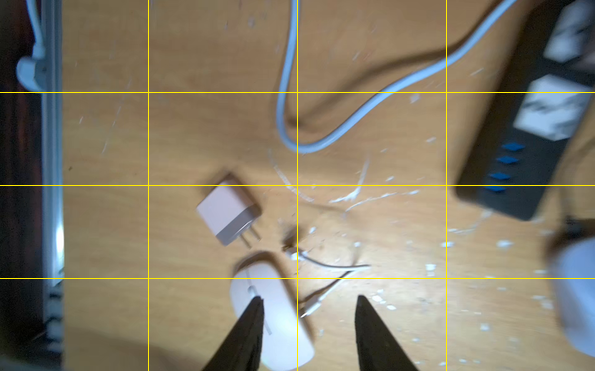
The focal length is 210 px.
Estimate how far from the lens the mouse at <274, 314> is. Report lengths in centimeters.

19.9 centimeters

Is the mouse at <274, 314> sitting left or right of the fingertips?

left

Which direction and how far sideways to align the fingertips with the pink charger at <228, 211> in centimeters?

left 6.8 centimeters

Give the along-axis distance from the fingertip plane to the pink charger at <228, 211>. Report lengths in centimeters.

9.6 centimeters

